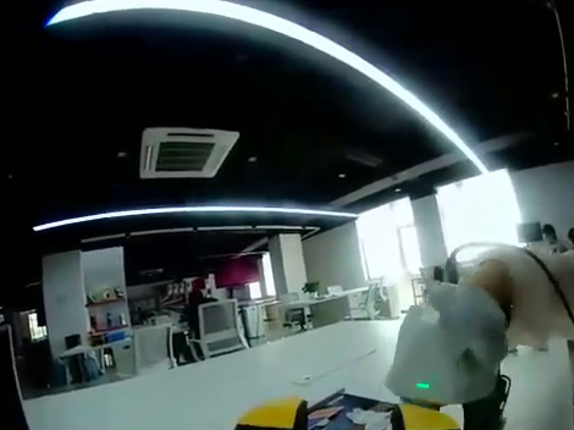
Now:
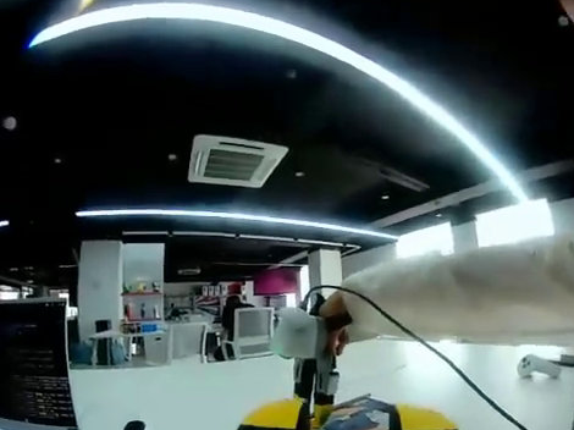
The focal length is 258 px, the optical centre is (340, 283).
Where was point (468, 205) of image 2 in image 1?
[427, 179]
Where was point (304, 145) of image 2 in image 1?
[256, 129]
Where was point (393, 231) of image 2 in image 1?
[352, 209]
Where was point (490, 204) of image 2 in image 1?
[450, 177]
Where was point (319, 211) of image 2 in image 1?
[275, 196]
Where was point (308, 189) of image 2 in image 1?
[262, 174]
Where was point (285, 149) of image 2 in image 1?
[236, 134]
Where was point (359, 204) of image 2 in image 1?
[316, 185]
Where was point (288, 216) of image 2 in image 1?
[245, 204]
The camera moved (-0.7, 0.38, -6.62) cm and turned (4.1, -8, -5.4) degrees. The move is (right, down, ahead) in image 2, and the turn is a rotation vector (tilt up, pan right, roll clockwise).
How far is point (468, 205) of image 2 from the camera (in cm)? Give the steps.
Same point in image 1: (427, 179)
Lens distortion: too large to triangulate
Estimated depth ≈ 391.6 cm
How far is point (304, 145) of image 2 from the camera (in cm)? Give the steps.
Same point in image 1: (256, 129)
Lens distortion: too large to triangulate
Estimated depth ≈ 251.7 cm
